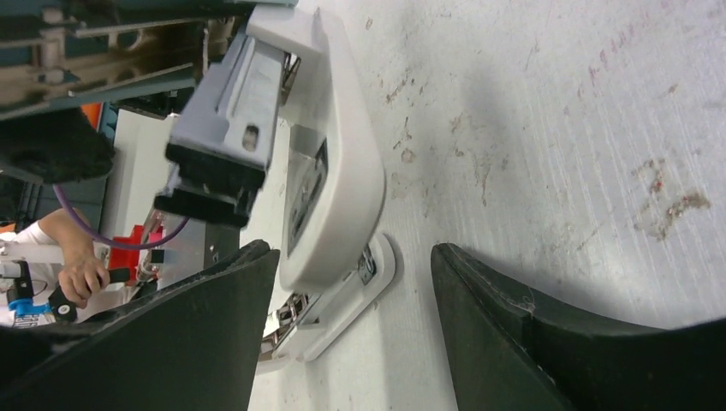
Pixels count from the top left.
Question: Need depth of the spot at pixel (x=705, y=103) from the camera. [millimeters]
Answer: 91 mm.

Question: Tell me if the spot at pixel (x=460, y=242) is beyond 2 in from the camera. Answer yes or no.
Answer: Yes.

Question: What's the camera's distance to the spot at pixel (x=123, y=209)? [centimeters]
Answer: 195.1 cm.

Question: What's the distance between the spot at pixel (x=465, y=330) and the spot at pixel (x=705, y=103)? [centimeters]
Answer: 8.4 cm.

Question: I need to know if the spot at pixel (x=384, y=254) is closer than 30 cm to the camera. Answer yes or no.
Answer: Yes.

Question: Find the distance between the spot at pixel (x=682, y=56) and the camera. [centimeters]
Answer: 9.6 cm.

